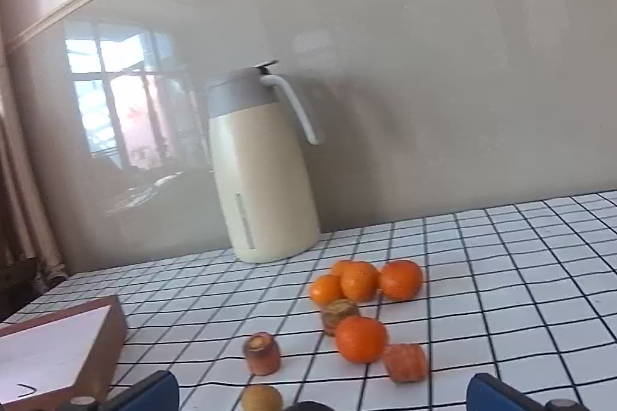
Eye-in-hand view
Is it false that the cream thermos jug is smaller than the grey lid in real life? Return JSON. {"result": "yes"}
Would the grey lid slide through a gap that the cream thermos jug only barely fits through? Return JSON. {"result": "yes"}
